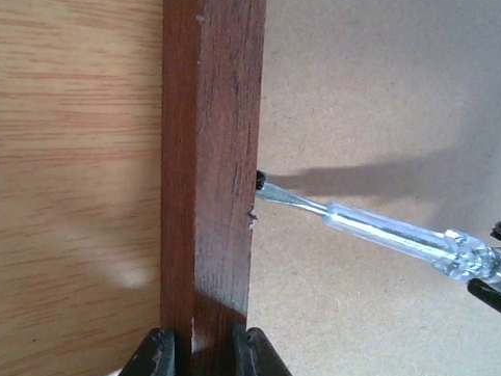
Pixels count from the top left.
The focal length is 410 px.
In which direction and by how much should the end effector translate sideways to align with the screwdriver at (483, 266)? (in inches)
3.2 in to the right
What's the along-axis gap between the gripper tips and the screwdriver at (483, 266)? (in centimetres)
2.9 cm
